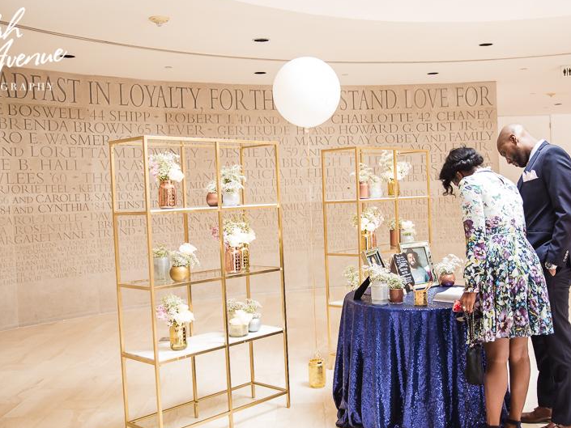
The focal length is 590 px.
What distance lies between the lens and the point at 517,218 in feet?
9.75

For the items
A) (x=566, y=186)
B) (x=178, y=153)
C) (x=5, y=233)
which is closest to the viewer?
(x=566, y=186)

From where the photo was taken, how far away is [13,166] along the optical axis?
7.37 metres

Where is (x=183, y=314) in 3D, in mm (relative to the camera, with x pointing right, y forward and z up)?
(-614, 3548, -607)

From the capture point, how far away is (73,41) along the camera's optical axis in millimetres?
6284

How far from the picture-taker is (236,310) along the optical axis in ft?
12.8

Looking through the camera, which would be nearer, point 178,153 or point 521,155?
point 521,155

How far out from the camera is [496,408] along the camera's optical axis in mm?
3091

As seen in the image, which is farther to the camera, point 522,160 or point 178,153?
point 178,153

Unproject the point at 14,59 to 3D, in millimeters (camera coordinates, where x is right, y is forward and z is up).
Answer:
(-3085, 6867, 1764)

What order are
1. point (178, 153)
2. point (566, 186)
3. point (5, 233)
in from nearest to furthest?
1. point (566, 186)
2. point (5, 233)
3. point (178, 153)

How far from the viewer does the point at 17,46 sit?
637 cm

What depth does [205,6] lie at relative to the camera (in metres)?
5.40

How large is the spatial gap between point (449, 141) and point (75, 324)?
21.1 ft

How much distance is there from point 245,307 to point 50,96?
506 centimetres

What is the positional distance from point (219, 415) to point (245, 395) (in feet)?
2.22

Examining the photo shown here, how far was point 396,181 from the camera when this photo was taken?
512cm

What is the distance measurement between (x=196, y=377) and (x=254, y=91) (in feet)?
18.4

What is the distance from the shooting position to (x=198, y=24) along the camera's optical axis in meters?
5.93

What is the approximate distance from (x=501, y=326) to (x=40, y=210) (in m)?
6.31

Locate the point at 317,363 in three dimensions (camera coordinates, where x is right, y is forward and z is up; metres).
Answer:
(0.25, 4.49, -1.16)

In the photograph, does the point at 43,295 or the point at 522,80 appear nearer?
the point at 43,295

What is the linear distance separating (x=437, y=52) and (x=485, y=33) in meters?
0.94
